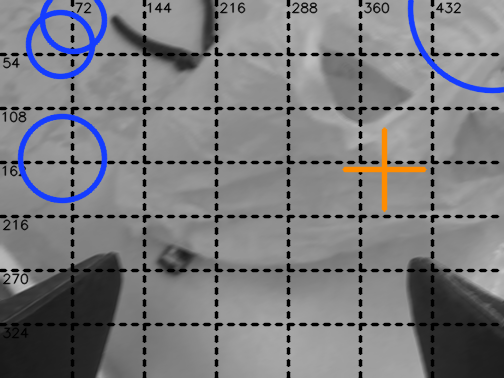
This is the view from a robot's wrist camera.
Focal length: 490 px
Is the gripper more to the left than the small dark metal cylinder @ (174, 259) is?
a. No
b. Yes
a. No
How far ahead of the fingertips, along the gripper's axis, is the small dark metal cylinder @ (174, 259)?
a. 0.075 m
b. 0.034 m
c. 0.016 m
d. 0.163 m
d. 0.163 m
